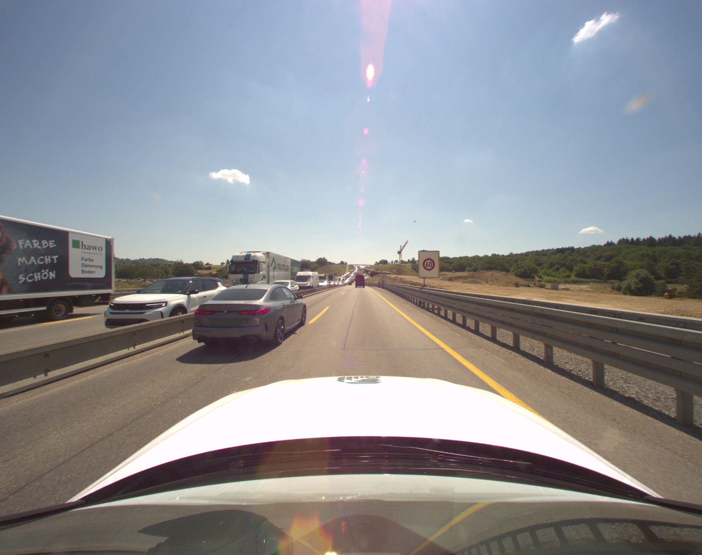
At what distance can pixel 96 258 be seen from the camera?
39.5ft

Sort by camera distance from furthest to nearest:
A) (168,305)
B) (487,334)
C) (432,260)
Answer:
(432,260)
(168,305)
(487,334)

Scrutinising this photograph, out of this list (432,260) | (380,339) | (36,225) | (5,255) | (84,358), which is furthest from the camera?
(432,260)

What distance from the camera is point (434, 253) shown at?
15.7 metres

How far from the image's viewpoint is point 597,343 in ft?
11.8

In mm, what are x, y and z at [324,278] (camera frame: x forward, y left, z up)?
(70920, 6944, -200)

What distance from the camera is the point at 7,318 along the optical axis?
8945mm

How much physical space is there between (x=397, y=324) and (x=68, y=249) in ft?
43.2

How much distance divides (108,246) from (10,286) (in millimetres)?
4377

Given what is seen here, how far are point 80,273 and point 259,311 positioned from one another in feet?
37.1

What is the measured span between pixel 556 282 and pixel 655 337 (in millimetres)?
57234

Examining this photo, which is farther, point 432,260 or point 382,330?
point 432,260

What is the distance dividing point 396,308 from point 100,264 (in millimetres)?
14009

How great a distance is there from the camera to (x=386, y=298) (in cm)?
2121

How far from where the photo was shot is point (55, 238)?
33.5 feet

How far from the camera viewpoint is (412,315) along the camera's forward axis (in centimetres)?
1116

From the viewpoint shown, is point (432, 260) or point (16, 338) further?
point (432, 260)

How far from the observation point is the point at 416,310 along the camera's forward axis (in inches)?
505

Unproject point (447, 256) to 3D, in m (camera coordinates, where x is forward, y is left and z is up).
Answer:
(15.62, -5.75, 1.25)

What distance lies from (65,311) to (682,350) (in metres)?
17.0

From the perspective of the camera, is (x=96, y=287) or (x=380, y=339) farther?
(x=96, y=287)

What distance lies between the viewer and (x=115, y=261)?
1314cm

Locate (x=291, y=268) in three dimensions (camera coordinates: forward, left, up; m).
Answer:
(32.49, 7.30, 1.12)
